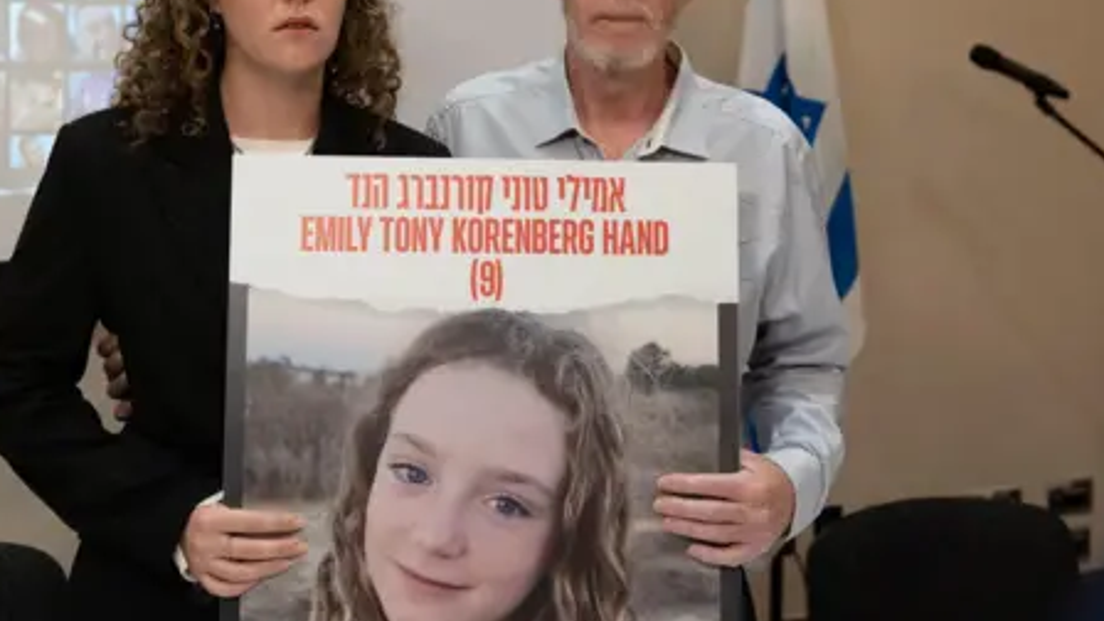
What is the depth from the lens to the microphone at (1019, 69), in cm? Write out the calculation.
Opposite edges: (970, 49), (1068, 98)
Actual size across the view ≈ 23.1 cm
Size in the image = √((1068 - 970)² + (98 - 49)²) = 110 px
Focal length ≈ 1580 px
Distance from the camera = focal length · actual size / size in the image = 1580 · 23.1 / 110 = 331.8 cm
